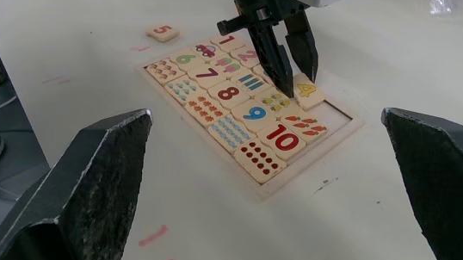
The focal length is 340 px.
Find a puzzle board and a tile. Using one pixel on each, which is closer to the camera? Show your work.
Puzzle board: pixel (212, 81), depth: about 33.8 cm
Tile: pixel (256, 158), depth: about 26.8 cm
Depths: 26.8 < 33.8
Answer: tile
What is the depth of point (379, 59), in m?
0.376
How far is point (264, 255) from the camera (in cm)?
21.3
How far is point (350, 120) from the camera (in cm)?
30.5
